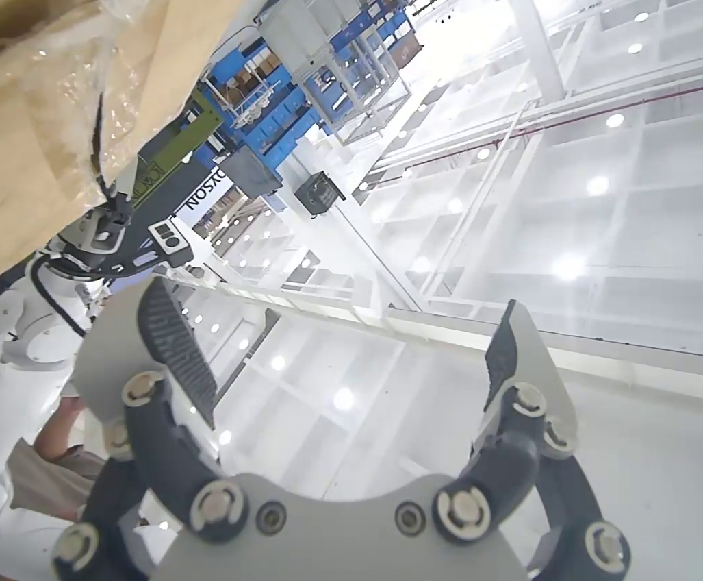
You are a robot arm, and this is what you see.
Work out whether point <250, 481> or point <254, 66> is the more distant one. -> point <254, 66>
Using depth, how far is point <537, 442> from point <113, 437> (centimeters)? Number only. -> 9.9
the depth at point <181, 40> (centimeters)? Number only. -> 18.2
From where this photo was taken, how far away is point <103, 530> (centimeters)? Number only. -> 6.4
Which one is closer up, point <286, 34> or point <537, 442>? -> point <537, 442>
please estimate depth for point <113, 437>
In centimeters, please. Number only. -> 7.6
